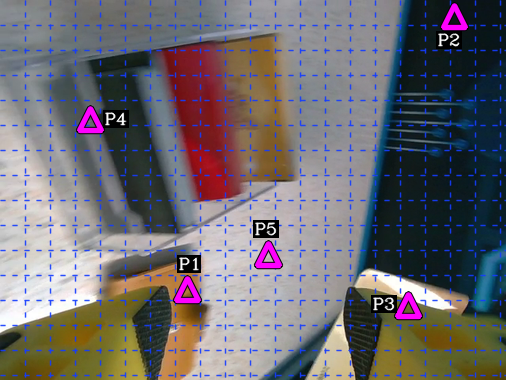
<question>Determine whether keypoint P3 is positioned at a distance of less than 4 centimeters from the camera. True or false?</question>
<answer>false</answer>
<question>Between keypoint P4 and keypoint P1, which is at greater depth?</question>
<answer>keypoint P1</answer>
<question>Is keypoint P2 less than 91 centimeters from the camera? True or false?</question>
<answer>true</answer>
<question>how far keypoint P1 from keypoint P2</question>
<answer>approx. 69.1 centimeters</answer>
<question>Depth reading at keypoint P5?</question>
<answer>approx. 34.9 centimeters</answer>
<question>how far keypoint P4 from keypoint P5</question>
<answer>approx. 24.6 centimeters</answer>
